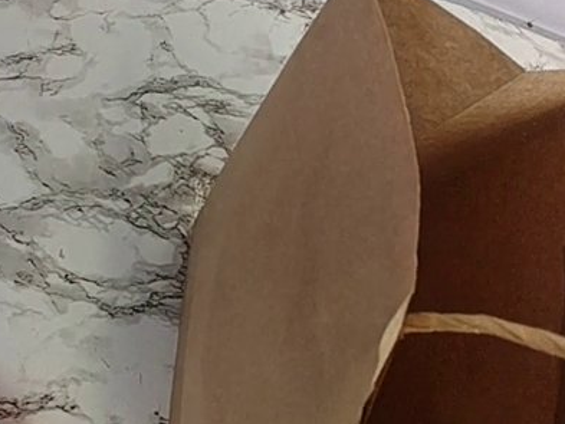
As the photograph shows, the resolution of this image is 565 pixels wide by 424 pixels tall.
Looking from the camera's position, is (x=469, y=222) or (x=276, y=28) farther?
(x=276, y=28)

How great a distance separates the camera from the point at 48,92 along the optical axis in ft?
1.263

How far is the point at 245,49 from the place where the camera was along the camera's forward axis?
1.521 feet

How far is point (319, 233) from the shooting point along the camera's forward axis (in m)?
0.130

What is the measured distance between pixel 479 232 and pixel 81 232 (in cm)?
29.5

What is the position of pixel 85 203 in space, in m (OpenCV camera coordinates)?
(-0.160, -0.007, 0.373)

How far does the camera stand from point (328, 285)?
117mm

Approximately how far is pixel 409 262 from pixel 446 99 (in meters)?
0.116

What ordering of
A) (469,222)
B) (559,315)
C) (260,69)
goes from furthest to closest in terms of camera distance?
1. (260,69)
2. (469,222)
3. (559,315)

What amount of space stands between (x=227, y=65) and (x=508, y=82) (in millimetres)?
330

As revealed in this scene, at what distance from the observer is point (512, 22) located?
2.147 ft

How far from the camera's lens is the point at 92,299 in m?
0.355

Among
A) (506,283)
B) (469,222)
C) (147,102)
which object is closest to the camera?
(506,283)

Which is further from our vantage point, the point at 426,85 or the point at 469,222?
the point at 469,222

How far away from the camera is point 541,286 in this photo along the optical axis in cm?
17.5

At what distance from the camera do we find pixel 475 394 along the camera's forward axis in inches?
7.64

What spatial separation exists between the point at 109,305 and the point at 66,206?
0.289ft

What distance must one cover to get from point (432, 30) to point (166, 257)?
288mm

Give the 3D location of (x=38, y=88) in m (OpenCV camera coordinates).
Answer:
(-0.215, -0.110, 0.383)

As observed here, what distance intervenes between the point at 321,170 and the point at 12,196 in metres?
0.315

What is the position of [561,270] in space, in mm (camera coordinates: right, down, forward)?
(109, 23, 167)

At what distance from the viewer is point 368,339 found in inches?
3.73

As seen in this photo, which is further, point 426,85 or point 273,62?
point 273,62
